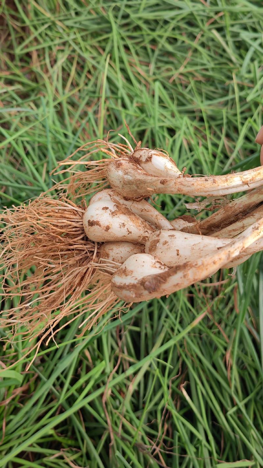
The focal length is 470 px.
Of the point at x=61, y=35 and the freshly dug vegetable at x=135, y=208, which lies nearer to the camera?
freshly dug vegetable at x=135, y=208
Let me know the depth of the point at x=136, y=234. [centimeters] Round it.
27
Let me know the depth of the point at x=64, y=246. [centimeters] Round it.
29
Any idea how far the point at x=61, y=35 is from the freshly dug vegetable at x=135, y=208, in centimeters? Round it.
21
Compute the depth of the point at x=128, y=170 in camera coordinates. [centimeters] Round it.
27
